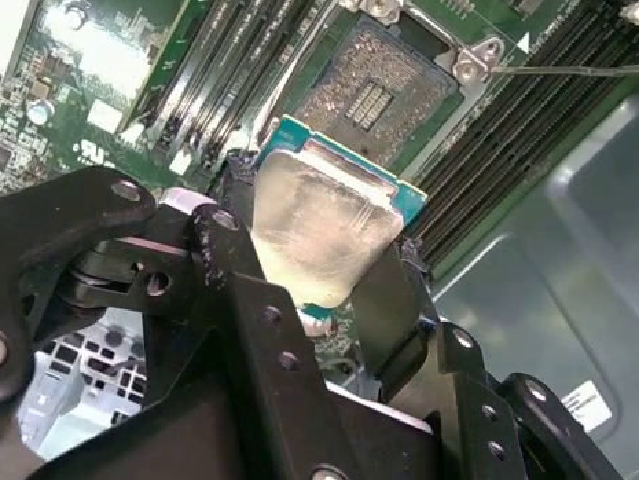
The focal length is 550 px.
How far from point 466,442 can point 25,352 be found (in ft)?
0.21

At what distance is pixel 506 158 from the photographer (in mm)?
253

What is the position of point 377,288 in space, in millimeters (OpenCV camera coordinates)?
(15, 13, 149)

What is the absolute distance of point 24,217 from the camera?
8.1cm

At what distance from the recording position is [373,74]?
231mm

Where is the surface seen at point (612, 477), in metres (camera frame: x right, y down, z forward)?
(0.052, 0.042, 0.099)

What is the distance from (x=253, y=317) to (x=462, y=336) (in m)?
0.06

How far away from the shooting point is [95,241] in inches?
3.57

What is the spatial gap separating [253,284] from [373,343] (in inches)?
2.22

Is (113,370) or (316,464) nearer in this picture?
(316,464)

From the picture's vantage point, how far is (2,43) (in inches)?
8.31

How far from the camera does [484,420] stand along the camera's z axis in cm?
9.2

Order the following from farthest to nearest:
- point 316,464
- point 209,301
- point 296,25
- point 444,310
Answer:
point 444,310 → point 296,25 → point 209,301 → point 316,464

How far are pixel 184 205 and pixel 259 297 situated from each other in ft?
0.14

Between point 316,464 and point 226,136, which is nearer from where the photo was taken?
point 316,464

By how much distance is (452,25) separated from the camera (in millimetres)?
225

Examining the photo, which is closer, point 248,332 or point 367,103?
point 248,332

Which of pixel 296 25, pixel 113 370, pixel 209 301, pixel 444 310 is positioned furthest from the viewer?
pixel 113 370

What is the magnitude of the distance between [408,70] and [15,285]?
0.20 meters

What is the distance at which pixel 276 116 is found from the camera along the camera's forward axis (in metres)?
0.24

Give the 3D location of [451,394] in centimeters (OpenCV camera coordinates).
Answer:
(2.3, 2.7, 9.7)

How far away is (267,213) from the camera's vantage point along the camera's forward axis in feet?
0.47

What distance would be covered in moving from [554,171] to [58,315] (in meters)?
0.23
